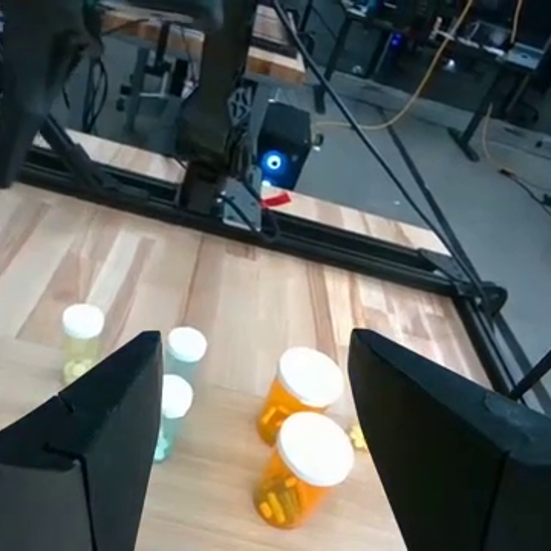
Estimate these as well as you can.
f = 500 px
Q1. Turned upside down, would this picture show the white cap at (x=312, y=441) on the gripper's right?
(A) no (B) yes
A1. (A) no

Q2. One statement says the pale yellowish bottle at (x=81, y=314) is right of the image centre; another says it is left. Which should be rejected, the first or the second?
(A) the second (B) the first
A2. (B) the first

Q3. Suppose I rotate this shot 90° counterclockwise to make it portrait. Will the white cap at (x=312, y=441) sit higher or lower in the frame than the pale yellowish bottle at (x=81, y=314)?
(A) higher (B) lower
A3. (A) higher

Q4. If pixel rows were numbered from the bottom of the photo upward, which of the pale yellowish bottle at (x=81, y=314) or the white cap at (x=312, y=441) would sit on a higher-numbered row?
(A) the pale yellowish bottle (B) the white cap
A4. (A) the pale yellowish bottle

